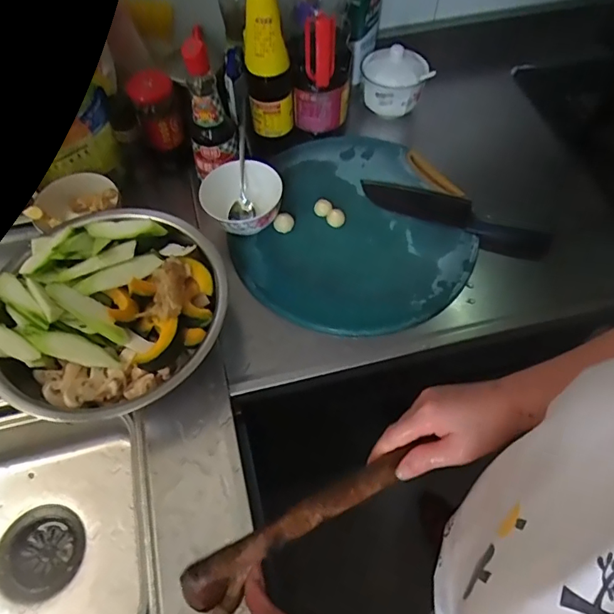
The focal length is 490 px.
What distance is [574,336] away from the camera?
0.685 m

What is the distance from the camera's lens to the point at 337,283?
65.4cm

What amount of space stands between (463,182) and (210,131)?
1.514 feet

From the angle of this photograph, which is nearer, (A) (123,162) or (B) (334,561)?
(A) (123,162)

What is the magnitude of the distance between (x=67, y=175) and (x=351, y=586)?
38.50 inches

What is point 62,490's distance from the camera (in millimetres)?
663

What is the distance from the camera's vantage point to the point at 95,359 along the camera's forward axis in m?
0.547

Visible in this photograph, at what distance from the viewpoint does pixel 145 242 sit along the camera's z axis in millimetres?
601

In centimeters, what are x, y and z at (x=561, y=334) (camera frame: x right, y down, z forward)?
(35.2, 3.8, 67.5)

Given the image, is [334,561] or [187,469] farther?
[334,561]

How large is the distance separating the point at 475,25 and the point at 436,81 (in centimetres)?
11.6

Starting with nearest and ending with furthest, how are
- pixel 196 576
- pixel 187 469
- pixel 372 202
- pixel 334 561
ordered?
pixel 196 576, pixel 187 469, pixel 372 202, pixel 334 561

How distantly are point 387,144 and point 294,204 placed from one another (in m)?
0.196

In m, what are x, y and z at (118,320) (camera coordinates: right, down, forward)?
(-0.211, 0.015, 0.546)

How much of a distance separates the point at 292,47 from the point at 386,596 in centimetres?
106.1

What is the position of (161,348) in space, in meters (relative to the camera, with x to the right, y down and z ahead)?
(-0.160, 0.046, 0.537)

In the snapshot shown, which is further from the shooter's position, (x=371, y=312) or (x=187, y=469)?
(x=371, y=312)

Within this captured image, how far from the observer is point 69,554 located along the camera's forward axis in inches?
24.75

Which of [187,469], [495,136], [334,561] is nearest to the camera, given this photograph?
[187,469]

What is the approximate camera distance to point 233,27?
0.715 m

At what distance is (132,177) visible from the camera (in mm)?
749

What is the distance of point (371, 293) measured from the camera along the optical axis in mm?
643

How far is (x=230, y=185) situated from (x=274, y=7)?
0.226 m
